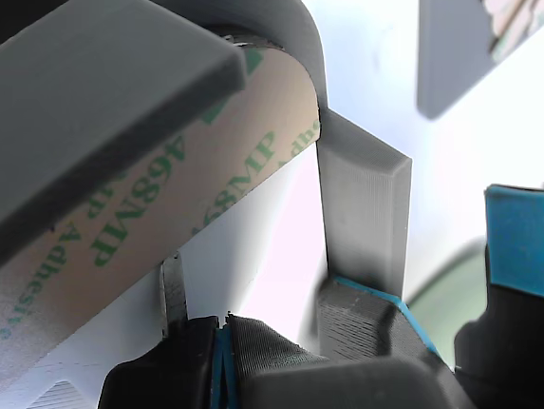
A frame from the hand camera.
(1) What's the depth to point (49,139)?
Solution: about 6.8 centimeters
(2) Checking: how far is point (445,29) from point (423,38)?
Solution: about 2.0 centimeters
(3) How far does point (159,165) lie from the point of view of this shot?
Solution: about 9.6 centimeters
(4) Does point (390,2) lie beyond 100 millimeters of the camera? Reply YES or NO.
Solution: YES
